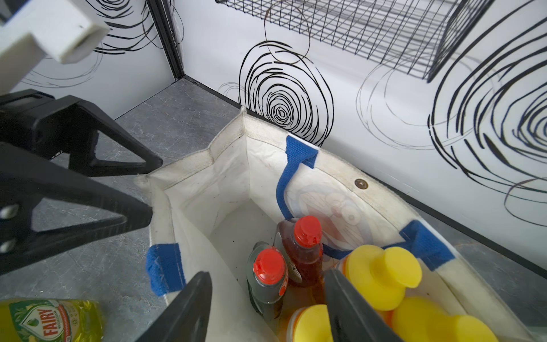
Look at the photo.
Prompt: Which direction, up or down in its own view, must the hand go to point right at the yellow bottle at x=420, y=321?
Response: To be aimed dead at the yellow bottle at x=420, y=321, I should move in my camera view down.

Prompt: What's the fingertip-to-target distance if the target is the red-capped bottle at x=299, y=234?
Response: Right now, the red-capped bottle at x=299, y=234 is 11.9 centimeters from the gripper tips.

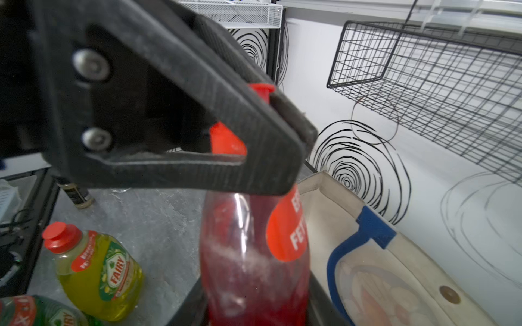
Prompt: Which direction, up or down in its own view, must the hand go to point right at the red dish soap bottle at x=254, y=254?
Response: To be aimed dead at the red dish soap bottle at x=254, y=254, I should move in my camera view up.

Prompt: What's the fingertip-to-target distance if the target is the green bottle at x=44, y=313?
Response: Right now, the green bottle at x=44, y=313 is 30.3 centimeters from the gripper tips.

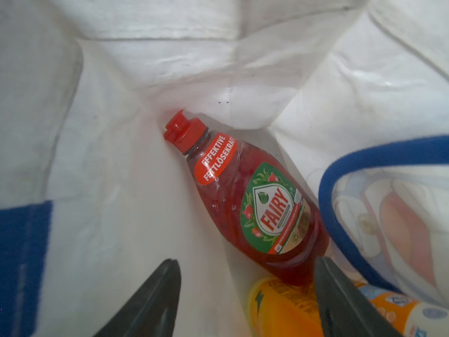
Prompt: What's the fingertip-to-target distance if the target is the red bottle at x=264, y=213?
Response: Right now, the red bottle is 10.1 centimeters from the gripper tips.

